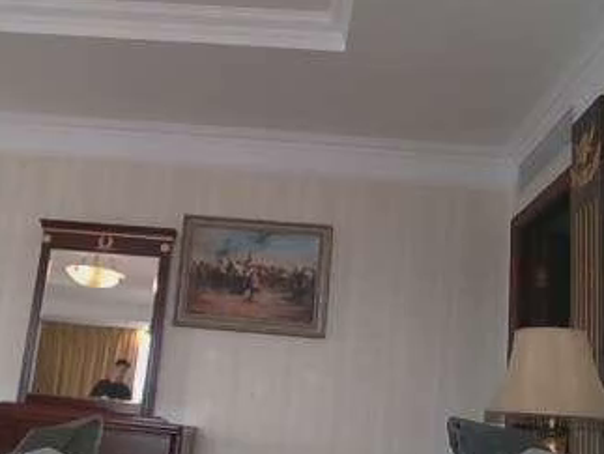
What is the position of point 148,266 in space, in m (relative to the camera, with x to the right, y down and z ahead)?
(-0.824, 0.211, 3.891)

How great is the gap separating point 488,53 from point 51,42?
192.3 cm

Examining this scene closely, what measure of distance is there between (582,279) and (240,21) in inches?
69.14

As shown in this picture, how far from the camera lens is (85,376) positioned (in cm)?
372.7

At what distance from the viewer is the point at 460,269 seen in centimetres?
397.4

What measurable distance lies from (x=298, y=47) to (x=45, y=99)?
1.530 m

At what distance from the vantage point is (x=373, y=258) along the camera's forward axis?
3.977 meters

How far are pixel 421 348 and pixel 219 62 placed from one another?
1.773 m

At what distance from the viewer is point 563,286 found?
12.167ft

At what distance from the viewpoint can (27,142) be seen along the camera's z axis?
13.441ft

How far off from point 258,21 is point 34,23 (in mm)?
987

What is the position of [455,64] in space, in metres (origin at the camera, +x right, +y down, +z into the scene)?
(0.662, -0.706, 3.291)

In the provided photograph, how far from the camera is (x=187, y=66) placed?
11.322 ft

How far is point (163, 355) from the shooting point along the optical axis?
3800 millimetres

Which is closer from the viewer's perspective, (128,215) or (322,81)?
(322,81)

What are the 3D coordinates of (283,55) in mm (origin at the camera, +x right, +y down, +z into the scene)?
(-87, -762, 3302)

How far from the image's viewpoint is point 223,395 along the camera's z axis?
147.87 inches

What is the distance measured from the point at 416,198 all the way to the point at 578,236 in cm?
118.1

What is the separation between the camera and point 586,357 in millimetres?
2503
